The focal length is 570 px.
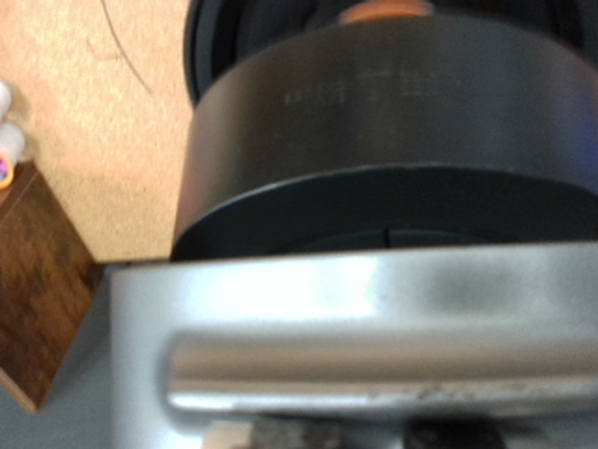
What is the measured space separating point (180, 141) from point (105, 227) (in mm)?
153

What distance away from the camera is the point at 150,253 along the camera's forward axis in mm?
631

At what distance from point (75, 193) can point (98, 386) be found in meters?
0.191

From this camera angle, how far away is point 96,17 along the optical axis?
451mm

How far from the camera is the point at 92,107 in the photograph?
1.667ft

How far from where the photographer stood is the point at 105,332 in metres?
0.586

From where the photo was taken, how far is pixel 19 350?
1.711 feet

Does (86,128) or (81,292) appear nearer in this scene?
(86,128)

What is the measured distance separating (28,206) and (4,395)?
0.618 ft

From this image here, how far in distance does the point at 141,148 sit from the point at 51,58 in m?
0.104

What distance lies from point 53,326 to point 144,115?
23.3 centimetres

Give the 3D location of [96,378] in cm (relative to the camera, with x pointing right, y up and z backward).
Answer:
(-20.0, -14.6, -54.1)

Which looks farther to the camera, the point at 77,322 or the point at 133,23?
the point at 77,322

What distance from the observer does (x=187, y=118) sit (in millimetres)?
506

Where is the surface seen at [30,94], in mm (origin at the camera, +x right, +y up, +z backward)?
(-244, 113, -505)

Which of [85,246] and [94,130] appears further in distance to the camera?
[85,246]

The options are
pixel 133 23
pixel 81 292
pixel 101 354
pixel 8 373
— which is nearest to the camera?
pixel 133 23

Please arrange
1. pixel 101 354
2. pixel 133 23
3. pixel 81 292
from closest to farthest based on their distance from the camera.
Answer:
1. pixel 133 23
2. pixel 101 354
3. pixel 81 292

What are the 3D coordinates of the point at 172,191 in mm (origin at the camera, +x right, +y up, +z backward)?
(-134, 31, -566)

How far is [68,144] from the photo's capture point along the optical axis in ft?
1.769

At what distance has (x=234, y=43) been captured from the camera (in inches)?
6.58

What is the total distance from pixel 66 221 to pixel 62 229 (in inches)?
0.43

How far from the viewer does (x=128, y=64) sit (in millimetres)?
476
